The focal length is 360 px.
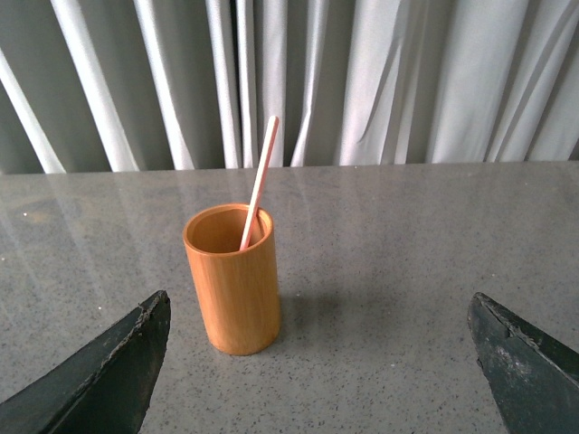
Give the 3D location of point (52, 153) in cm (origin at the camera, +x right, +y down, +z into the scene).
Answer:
(-46.2, -13.2, 69.5)

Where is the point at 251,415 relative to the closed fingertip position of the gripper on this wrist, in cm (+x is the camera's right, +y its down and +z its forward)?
(-4.1, 14.6, 20.9)

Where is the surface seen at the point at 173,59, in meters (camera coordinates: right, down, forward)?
(-0.197, -0.274, 0.607)

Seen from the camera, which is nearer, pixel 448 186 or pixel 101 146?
pixel 448 186

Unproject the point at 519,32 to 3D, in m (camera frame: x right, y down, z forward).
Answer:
(0.359, -0.295, 0.556)

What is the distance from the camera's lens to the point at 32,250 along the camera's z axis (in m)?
0.510

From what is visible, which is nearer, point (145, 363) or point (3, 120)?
point (145, 363)

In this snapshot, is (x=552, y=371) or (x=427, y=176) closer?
(x=552, y=371)

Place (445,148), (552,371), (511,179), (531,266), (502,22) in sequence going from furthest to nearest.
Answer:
1. (445,148)
2. (511,179)
3. (502,22)
4. (531,266)
5. (552,371)

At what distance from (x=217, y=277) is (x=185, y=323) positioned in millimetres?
127

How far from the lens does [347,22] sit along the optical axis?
23.38 inches

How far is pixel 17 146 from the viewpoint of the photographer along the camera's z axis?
2.351 ft

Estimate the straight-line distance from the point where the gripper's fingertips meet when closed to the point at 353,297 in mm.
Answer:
334

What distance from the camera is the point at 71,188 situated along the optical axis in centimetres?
66.6

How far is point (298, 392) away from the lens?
326 millimetres

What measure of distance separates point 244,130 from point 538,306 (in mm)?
527

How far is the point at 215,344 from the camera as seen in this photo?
1.194ft

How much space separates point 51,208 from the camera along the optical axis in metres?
0.606

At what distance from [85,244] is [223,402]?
335 mm

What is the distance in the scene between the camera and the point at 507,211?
0.567 metres

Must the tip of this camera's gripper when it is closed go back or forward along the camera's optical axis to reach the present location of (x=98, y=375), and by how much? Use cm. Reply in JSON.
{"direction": "back", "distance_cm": 3.4}

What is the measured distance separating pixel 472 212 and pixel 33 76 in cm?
78.2

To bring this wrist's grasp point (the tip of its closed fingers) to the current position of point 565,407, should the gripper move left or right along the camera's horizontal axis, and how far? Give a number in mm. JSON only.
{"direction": "right", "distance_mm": 46}

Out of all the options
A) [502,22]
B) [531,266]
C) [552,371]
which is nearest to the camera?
[552,371]

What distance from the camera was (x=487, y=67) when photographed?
1.942 feet

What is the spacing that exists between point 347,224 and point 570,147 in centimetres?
49.6

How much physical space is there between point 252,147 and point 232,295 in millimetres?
433
